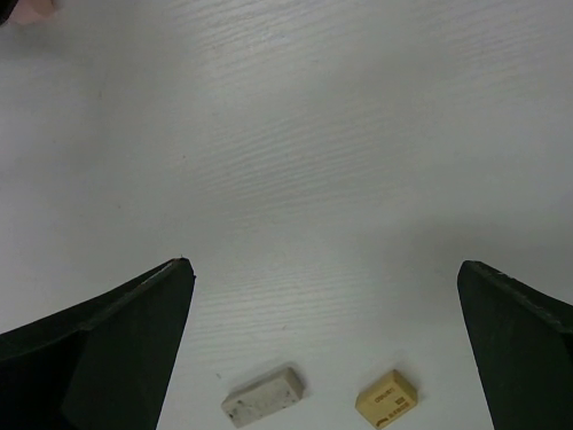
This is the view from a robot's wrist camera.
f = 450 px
Prompt: How much does the small tan eraser @ (391, 397) measure along its longest side? A rough figure will do.
Response: 3 cm

Prompt: Quick check: the small tan eraser @ (391, 397) wider than 1.3 cm? True or false?
Response: True

Prompt: From the camera, how far is the small tan eraser @ (391, 397)? A rough figure will do.
Response: 27 cm

